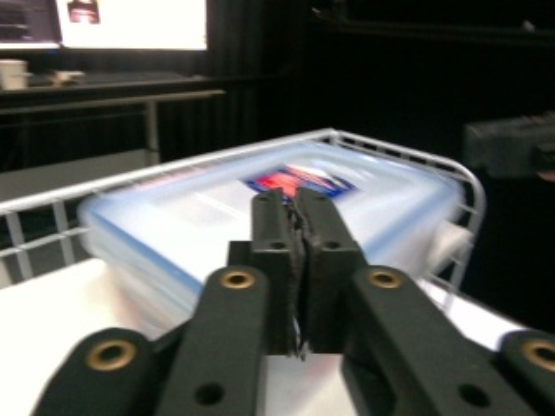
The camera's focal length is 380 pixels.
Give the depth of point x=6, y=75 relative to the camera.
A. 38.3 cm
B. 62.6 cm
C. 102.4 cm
C
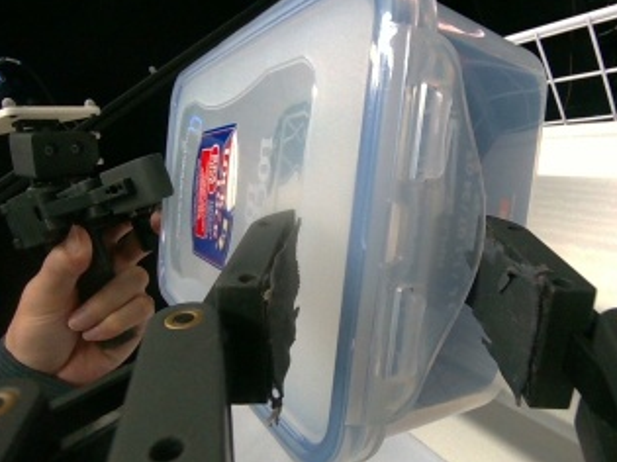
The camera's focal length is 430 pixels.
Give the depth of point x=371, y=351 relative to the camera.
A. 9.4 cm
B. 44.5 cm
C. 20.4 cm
A
